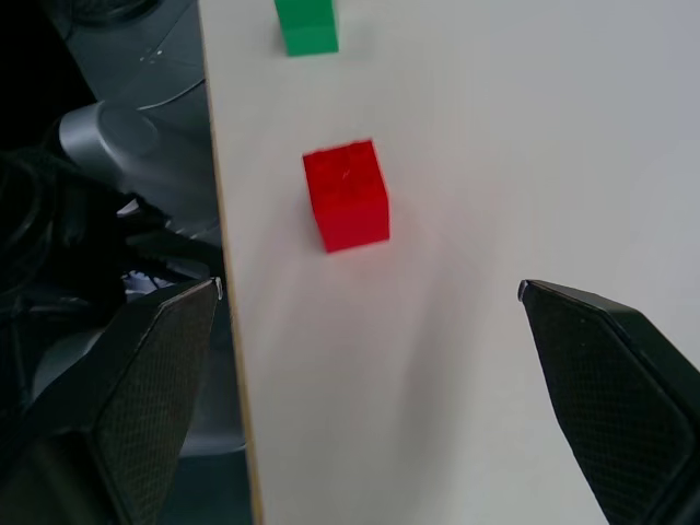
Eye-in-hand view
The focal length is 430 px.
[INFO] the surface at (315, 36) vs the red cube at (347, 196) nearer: red cube at (347, 196)
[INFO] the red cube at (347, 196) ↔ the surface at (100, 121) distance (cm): 32.6
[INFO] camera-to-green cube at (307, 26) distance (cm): 24.3
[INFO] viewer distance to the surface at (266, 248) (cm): 20.6
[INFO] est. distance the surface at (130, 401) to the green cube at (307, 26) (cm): 23.8
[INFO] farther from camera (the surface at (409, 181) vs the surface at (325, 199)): surface at (409, 181)
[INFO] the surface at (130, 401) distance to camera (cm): 6.1
